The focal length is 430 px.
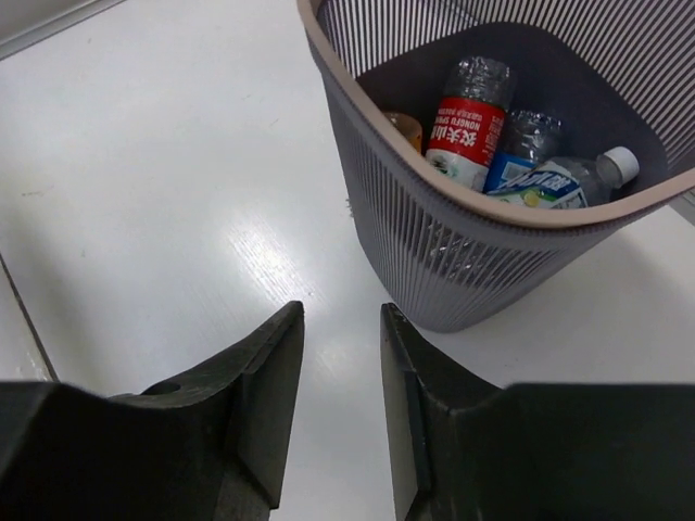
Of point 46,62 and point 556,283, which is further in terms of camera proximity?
point 46,62

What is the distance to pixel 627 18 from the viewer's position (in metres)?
0.301

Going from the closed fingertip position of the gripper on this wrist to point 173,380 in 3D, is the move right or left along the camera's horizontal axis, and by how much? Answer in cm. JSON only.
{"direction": "left", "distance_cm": 3.0}

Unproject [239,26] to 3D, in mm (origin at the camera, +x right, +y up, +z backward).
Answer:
(-185, 364, -665)

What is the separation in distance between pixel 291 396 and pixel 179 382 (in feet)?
0.178

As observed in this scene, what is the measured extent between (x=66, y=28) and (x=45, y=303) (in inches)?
18.44

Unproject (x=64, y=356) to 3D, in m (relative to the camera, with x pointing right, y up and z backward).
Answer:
(-0.328, -0.111, -0.472)

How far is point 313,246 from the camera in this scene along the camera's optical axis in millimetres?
517

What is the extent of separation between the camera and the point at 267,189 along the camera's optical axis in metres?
0.548

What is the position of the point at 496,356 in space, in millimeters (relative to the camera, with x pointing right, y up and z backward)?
(151, -108, -461)

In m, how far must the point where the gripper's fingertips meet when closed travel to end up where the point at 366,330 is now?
0.333

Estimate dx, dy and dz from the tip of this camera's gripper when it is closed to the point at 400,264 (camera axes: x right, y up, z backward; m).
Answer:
(0.040, 0.014, -0.194)

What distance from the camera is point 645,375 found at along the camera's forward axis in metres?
0.451

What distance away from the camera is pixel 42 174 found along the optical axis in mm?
567

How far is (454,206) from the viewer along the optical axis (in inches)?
7.56

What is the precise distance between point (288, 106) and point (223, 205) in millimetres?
175

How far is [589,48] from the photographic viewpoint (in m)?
0.336

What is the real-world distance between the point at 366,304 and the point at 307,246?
10.1 cm

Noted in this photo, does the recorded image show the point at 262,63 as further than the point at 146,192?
Yes

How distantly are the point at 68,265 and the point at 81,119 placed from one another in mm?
227

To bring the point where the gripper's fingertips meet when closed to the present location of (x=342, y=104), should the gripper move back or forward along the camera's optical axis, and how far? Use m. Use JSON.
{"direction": "forward", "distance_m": 0.082}

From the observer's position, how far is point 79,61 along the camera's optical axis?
2.120 ft

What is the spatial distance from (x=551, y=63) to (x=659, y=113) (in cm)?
10.0

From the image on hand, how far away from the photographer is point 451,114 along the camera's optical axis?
1.259 feet

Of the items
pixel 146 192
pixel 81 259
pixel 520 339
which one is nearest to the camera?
pixel 520 339

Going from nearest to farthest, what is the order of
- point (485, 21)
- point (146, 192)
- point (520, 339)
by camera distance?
point (485, 21)
point (520, 339)
point (146, 192)
